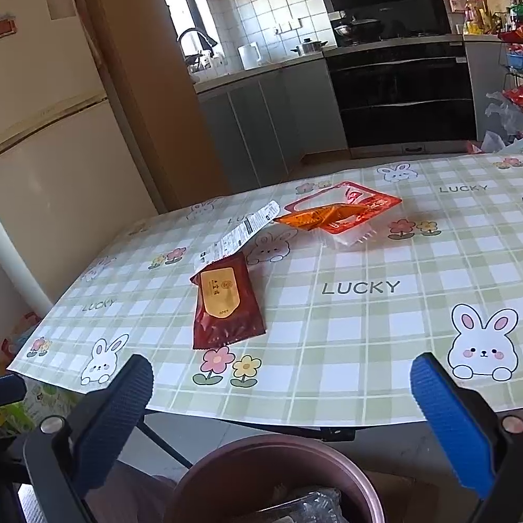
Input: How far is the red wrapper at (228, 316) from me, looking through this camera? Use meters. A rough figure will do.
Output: 0.39m
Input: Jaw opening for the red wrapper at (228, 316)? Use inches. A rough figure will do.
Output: 3in
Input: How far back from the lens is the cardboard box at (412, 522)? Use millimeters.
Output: 472mm
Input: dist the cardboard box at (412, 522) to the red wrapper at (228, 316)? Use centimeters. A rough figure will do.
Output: 58cm
